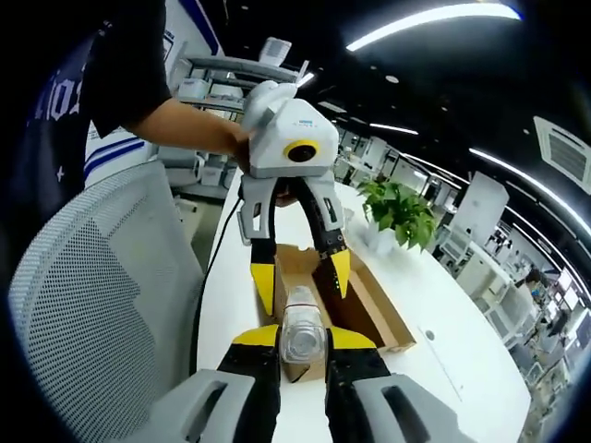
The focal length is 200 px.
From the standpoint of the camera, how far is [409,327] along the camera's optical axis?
460mm

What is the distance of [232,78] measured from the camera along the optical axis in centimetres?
253.1

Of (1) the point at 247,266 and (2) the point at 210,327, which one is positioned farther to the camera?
(1) the point at 247,266

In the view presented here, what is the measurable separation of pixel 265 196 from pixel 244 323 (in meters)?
0.272

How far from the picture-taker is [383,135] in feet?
17.746

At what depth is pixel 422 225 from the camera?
2.118 feet

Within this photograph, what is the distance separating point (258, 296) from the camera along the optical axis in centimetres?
40.6

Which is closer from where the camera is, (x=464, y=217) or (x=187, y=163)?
(x=187, y=163)

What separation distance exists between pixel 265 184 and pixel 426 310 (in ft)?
2.194

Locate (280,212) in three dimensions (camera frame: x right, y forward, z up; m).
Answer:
(-0.106, 0.815, 0.100)

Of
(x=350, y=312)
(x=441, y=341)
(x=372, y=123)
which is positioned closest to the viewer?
(x=350, y=312)

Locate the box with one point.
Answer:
[374,309]

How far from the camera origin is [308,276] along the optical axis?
1.714 ft

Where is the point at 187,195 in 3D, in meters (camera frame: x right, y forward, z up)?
(-1.501, 2.129, 0.529)

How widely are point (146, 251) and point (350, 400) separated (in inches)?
11.44

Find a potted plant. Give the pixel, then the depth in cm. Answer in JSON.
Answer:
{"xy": [402, 213], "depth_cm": 67.5}

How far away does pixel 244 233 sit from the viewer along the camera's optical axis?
0.550ft

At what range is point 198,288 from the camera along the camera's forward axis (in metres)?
0.366

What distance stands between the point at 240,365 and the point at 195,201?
8.624 feet
